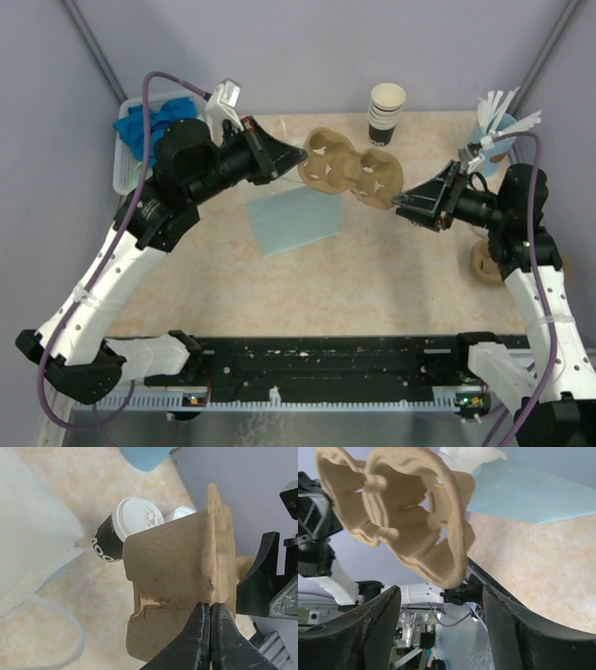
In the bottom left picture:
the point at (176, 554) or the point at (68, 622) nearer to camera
the point at (176, 554)
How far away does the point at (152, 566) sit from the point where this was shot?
~18 centimetres
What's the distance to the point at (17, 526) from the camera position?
~35 centimetres
